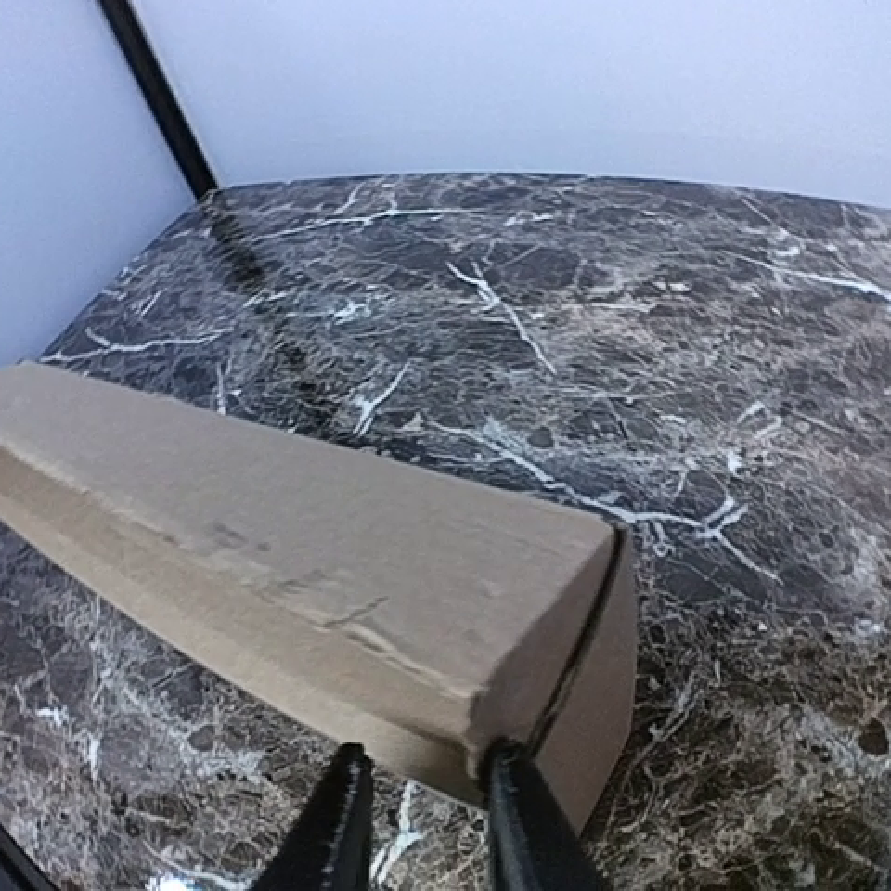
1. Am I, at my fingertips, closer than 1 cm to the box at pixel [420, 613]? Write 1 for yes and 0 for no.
0
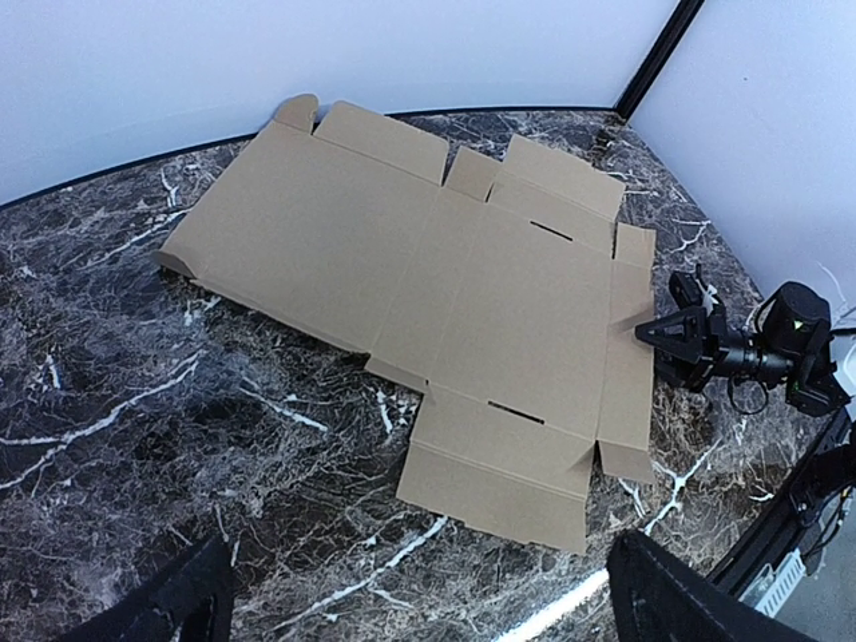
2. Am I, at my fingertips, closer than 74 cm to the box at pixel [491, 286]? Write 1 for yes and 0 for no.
1
